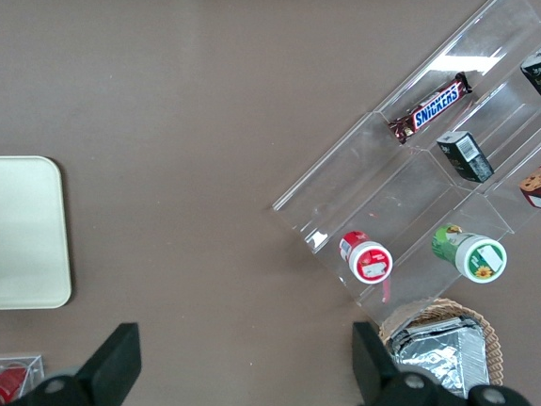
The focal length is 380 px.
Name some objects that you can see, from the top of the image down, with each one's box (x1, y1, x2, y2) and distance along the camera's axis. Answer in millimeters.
- chocolate bar: [389, 73, 472, 144]; 550 mm
- black white box: [437, 131, 494, 183]; 473 mm
- green white canister: [432, 224, 507, 284]; 424 mm
- red white canister: [339, 231, 393, 284]; 444 mm

